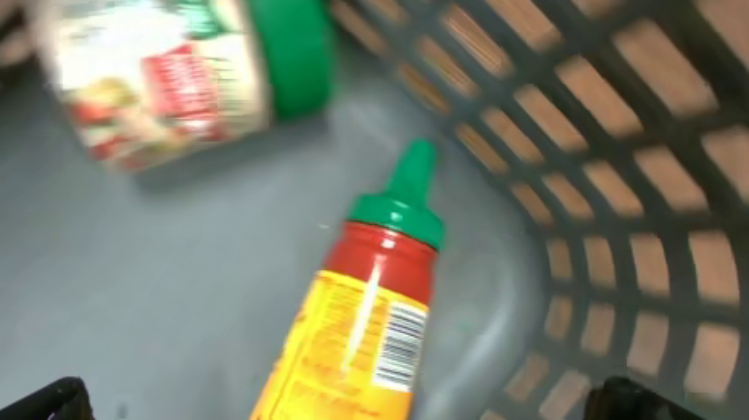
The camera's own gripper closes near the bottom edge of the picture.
the red bottle at (343,372) distance (gripper tips) (cm) = 8
